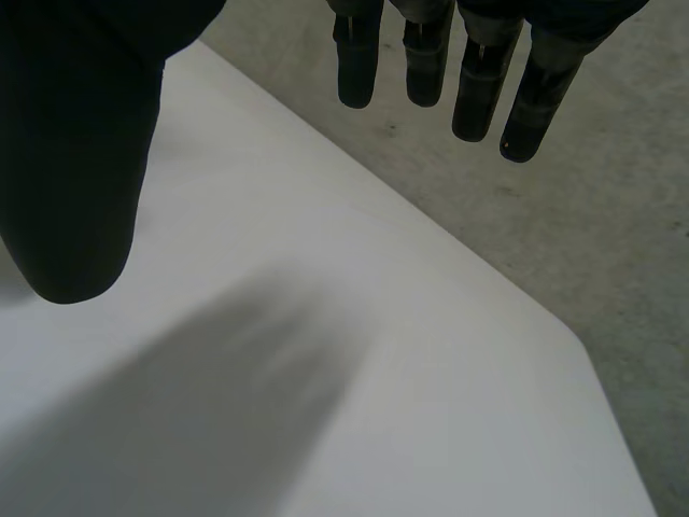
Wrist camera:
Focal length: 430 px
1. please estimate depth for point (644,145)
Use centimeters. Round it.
The range from the camera to point (644,145) is 57 centimeters.
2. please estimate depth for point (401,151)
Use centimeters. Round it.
The range from the camera to point (401,151) is 68 centimeters.
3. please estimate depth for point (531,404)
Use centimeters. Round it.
The range from the camera to point (531,404) is 39 centimeters.
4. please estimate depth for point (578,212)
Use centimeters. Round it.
The range from the camera to point (578,212) is 62 centimeters.
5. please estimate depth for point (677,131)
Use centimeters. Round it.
The range from the camera to point (677,131) is 56 centimeters.
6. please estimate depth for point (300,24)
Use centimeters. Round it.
The range from the camera to point (300,24) is 66 centimeters.
